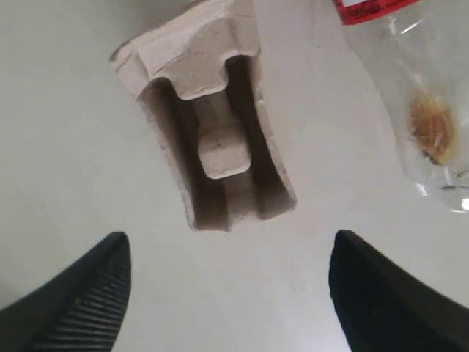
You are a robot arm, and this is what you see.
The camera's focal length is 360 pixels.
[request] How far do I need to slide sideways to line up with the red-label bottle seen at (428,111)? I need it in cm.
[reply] right by 12.7
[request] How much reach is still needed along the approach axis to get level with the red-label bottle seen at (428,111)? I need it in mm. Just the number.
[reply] 128
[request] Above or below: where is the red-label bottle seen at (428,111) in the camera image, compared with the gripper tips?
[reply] above
